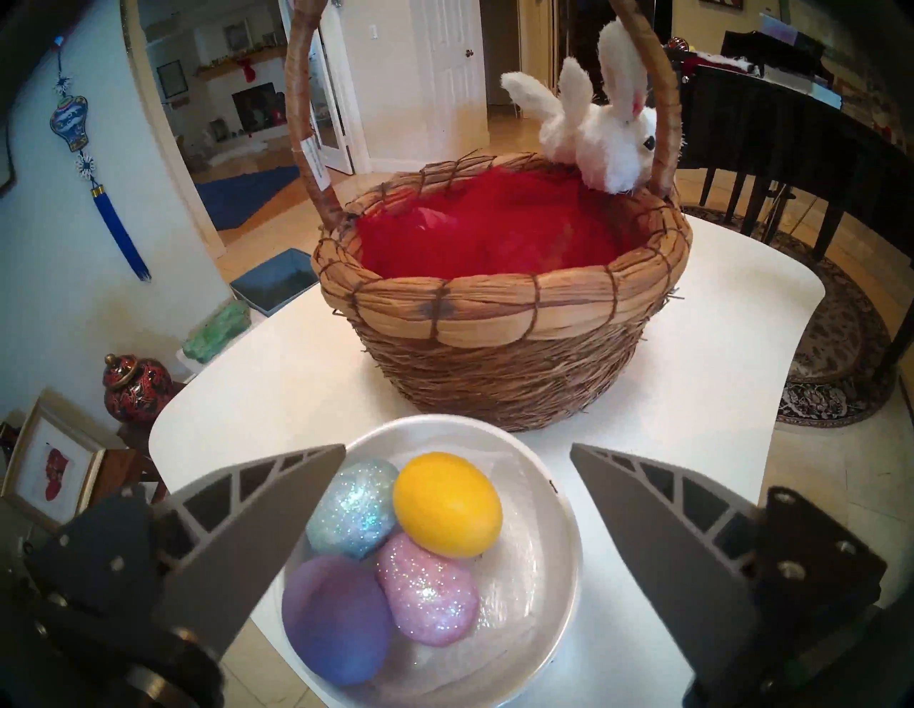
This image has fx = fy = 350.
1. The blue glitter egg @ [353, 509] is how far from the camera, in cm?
15.4
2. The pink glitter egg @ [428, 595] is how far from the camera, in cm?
13.1
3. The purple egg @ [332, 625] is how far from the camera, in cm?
11.0
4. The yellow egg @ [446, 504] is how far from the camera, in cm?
13.4
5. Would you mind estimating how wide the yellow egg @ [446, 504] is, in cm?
4.8
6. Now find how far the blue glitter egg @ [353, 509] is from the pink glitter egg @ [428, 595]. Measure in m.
0.050
